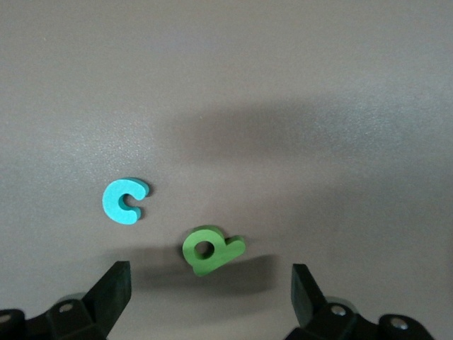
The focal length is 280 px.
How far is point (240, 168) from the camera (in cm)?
15.5
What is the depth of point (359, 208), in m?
0.160
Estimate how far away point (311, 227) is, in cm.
16.0
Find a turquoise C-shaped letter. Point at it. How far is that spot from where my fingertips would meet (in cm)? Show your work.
Where the fingertips would meet: at (211, 276), depth: about 16.4 cm
Turquoise C-shaped letter: at (123, 214), depth: about 14.8 cm
Forward = object depth - fingertip depth = 14.8 - 16.4 = -1.6 cm
Right of the fingertips: about -4.7 cm
Down from the fingertips: about -4.0 cm
Total distance = sqrt(forward^2 + right^2 + down^2) = sqrt((-1.6)^2 + (-4.7)^2 + (-4.0)^2) = 6.4 cm
